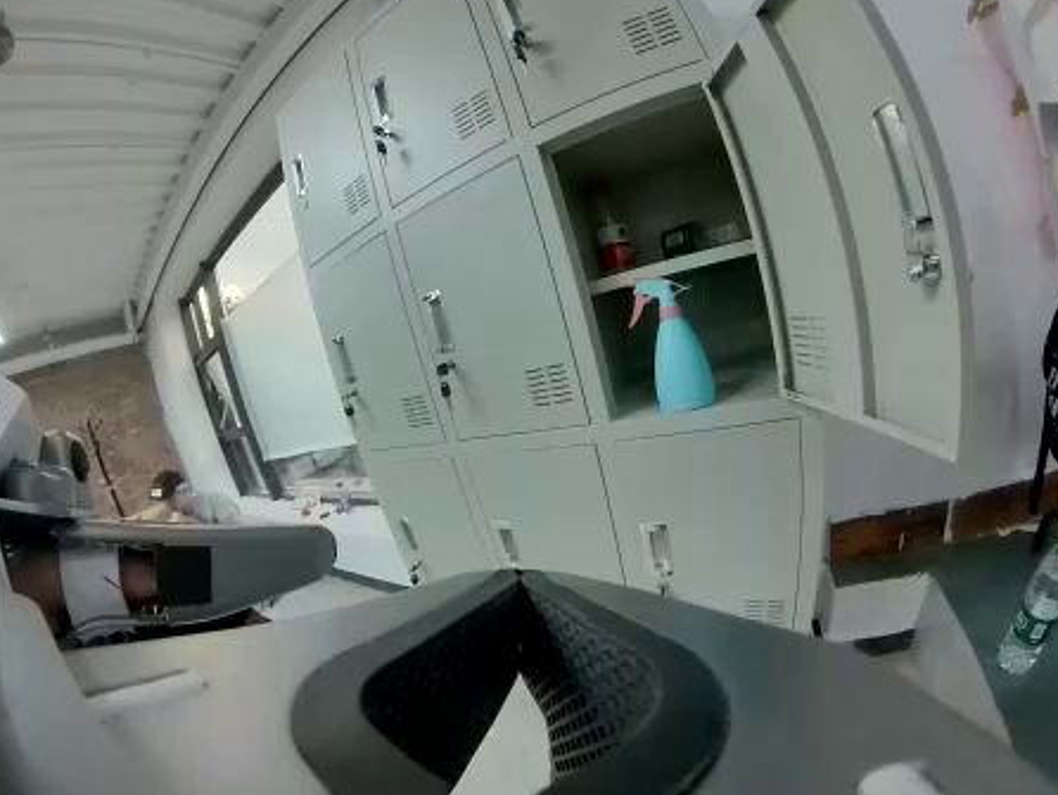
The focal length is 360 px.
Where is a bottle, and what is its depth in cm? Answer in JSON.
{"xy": [677, 347], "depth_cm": 47.3}
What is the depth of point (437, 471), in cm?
70.2
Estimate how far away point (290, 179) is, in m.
0.70
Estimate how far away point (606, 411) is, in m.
0.52
